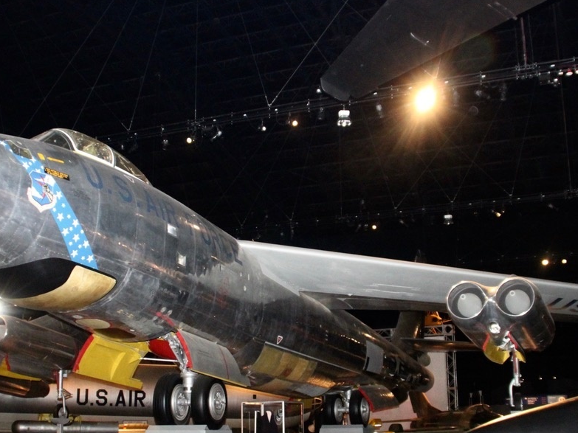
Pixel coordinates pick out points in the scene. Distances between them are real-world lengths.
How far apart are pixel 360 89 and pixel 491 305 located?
27.8ft

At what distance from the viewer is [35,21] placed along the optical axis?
48.9 ft

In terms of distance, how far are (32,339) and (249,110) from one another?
311 inches

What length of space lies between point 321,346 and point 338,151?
1032 cm

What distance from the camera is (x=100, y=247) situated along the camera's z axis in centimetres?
734

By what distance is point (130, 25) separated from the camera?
1520 cm

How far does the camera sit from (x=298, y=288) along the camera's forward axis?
1129 cm

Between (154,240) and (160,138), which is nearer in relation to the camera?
(154,240)

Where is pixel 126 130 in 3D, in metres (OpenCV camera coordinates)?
(-4.33, -2.29, 18.52)

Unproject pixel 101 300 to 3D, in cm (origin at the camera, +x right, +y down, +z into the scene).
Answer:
(-211, 95, 772)

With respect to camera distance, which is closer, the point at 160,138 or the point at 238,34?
the point at 238,34

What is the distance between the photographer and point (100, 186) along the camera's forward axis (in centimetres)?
758

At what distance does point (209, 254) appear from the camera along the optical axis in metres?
9.01

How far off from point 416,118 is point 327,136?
2743 mm

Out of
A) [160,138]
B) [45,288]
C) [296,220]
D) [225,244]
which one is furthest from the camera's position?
[296,220]

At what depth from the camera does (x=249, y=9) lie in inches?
593

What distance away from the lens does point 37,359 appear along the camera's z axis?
13.2m

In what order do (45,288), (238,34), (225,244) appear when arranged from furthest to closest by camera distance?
1. (238,34)
2. (225,244)
3. (45,288)

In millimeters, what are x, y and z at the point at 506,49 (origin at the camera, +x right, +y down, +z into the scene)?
(4831, -3704, 15874)

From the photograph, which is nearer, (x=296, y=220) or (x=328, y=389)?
(x=328, y=389)

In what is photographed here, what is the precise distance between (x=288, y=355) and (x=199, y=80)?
8.72 meters

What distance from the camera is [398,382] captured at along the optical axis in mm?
15784

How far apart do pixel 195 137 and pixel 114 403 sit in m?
9.26
